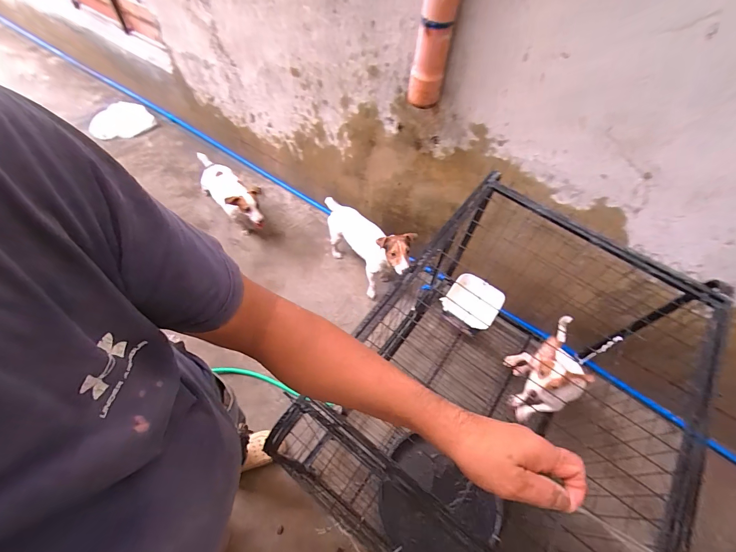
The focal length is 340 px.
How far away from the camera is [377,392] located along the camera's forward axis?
35.8cm

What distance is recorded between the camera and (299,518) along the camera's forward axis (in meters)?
1.19

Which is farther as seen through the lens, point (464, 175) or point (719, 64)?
point (464, 175)

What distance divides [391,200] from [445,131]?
45.6cm

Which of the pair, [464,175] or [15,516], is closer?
[15,516]

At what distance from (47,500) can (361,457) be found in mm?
1072

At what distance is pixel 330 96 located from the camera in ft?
4.17

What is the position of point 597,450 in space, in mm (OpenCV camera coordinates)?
(588, 446, 874)

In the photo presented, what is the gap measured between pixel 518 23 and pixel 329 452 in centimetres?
131.9

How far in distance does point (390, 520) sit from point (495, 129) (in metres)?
1.23

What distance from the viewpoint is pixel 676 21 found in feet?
2.16

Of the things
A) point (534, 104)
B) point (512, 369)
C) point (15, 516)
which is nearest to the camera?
point (15, 516)

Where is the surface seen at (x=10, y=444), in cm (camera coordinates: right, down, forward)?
(-18.3, 8.6, 17.5)

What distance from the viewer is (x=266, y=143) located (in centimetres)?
173.4

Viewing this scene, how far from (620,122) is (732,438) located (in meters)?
1.32

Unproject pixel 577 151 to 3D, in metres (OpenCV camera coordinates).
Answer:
(0.567, -0.338, 0.926)

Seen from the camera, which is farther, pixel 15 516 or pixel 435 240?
pixel 435 240

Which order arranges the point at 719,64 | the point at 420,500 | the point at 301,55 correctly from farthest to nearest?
the point at 301,55 → the point at 420,500 → the point at 719,64

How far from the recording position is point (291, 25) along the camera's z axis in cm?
112.7

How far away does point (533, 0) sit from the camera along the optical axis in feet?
2.42

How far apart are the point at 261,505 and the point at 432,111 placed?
4.813 feet

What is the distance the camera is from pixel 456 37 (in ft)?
2.98

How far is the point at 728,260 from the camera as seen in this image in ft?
2.91
